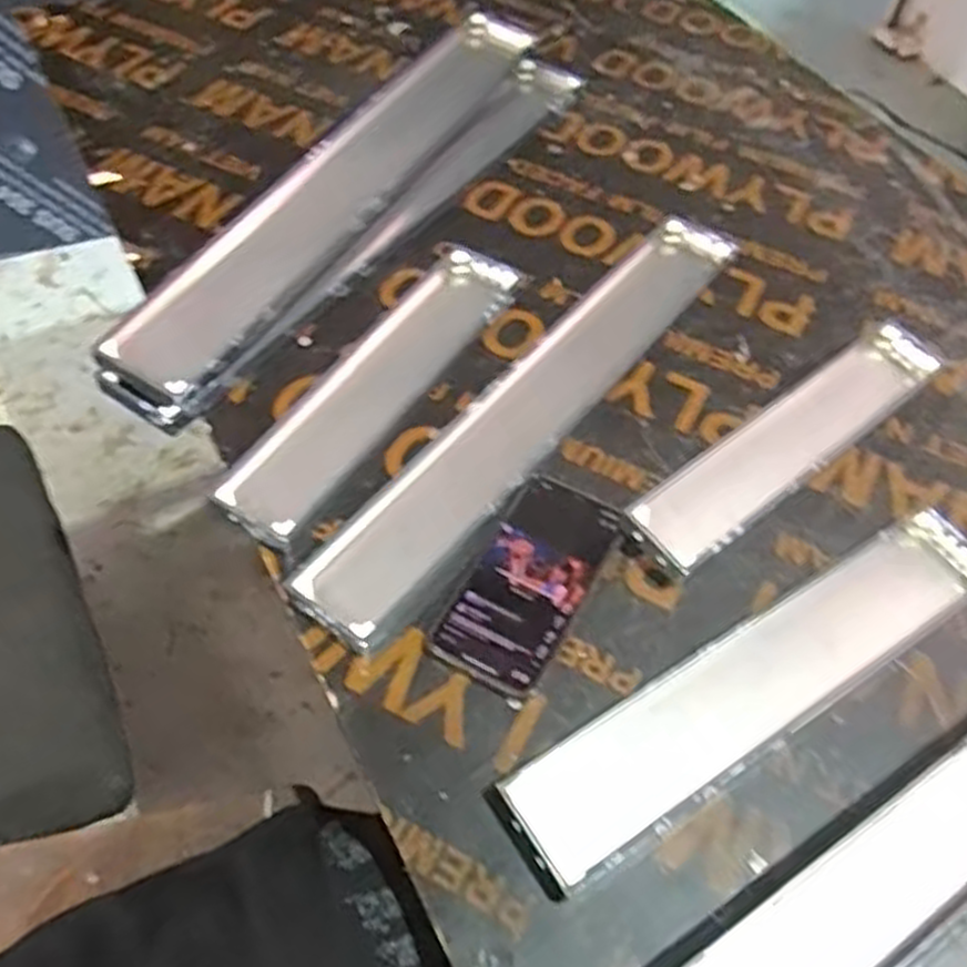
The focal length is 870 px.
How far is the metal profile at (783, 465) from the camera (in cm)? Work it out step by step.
Edge pixels: (650, 548), (922, 342)
Physical size across the line of sight ≈ 26.0 cm
Size in pixels = √((922 - 650)² + (548 - 342)²) = 341 px
Distance from the camera = focal length · physical size / size in pixels = 870 · 26.0 / 341 = 66.3 cm
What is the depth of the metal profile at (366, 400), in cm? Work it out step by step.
Edge pixels: (485, 258), (242, 527)
Physical size across the line of sight ≈ 28.2 cm
Size in pixels = √((485 - 242)² + (527 - 258)²) = 363 px
Distance from the camera = focal length · physical size / size in pixels = 870 · 28.2 / 363 = 67.6 cm
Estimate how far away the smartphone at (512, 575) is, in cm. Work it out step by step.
Edge pixels: (585, 495), (472, 678)
Physical size across the line of sight ≈ 14.3 cm
Size in pixels = √((585 - 472)² + (678 - 495)²) = 215 px
Distance from the camera = focal length · physical size / size in pixels = 870 · 14.3 / 215 = 57.9 cm
